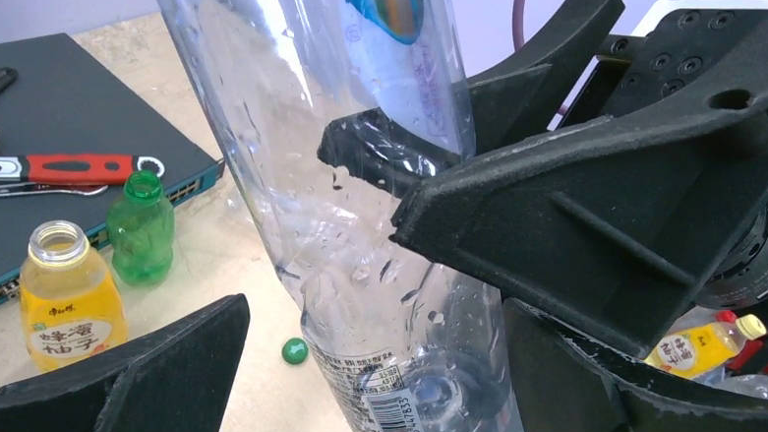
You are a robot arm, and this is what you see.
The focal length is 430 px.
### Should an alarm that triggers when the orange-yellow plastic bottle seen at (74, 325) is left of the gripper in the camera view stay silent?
no

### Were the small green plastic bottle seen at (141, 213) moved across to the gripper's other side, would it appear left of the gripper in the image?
no

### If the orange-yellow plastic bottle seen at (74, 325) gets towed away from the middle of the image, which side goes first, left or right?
left

